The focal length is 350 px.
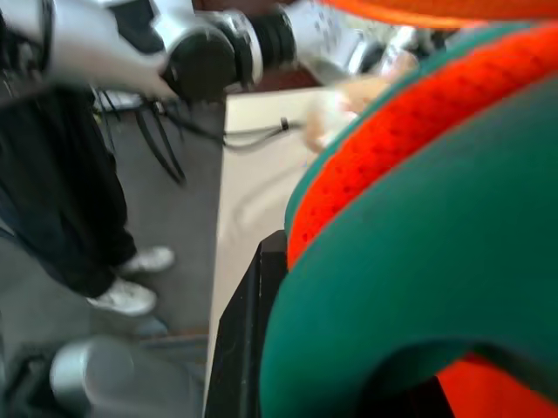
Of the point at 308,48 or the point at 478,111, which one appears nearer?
the point at 478,111

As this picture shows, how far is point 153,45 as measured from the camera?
255mm

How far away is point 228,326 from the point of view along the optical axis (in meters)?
0.07

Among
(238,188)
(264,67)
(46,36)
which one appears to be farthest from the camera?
(238,188)

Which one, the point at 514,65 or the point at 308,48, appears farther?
the point at 308,48

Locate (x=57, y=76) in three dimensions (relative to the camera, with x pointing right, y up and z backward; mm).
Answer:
(-157, 96, -245)

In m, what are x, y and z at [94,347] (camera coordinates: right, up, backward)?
(-0.183, -0.142, -0.346)

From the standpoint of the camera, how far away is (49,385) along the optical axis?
0.32 metres

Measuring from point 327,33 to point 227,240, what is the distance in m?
0.24

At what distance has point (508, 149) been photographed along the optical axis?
39mm

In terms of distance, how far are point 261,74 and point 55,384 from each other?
0.35 meters

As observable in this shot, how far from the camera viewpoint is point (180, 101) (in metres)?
0.29

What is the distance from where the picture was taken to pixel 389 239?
0.04 m

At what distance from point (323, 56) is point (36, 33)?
24.1 cm

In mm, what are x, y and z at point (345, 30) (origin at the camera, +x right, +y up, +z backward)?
(70, 176, -337)

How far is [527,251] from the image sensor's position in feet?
0.13

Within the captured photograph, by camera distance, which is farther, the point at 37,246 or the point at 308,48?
the point at 37,246

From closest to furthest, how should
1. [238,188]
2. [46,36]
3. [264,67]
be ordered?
[46,36] → [264,67] → [238,188]

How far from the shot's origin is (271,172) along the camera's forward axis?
1.520 ft

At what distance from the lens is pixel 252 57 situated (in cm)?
30.3

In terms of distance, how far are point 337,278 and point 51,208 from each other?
1.00m

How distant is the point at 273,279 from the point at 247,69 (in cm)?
27.4

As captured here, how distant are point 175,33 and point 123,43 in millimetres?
39
